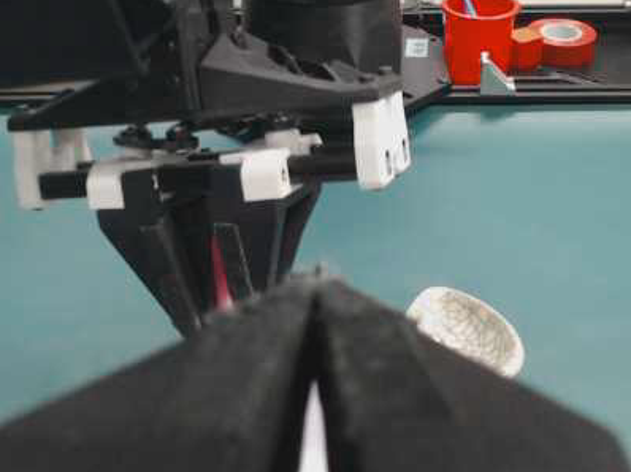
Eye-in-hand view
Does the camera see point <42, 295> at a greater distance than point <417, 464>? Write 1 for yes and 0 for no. 1
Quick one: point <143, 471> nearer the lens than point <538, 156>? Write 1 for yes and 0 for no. 1
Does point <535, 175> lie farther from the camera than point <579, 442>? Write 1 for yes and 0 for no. 1
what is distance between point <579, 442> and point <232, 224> About 288mm.
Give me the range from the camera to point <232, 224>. That's 351mm.
